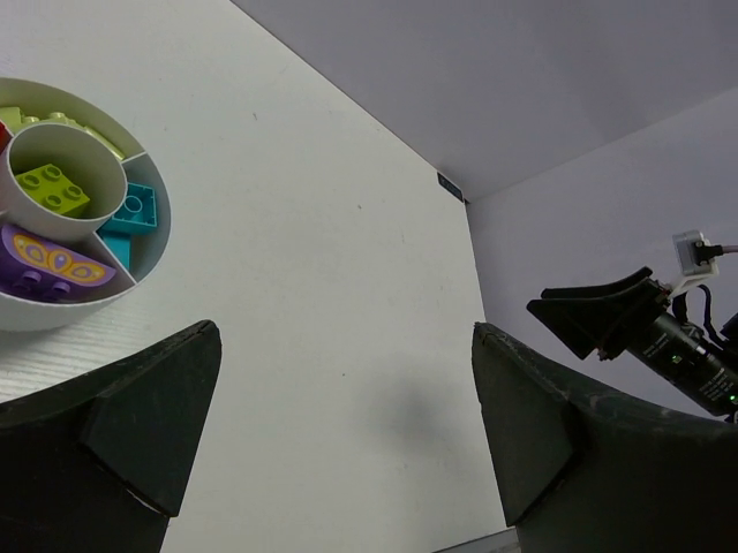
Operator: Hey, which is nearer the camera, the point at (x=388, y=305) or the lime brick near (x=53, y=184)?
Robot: The lime brick near (x=53, y=184)
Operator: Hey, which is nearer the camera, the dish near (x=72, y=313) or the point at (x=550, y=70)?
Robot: The dish near (x=72, y=313)
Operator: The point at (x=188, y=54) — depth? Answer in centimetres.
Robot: 51.8 cm
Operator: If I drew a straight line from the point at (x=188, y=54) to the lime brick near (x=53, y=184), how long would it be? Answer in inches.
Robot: 12.5 in
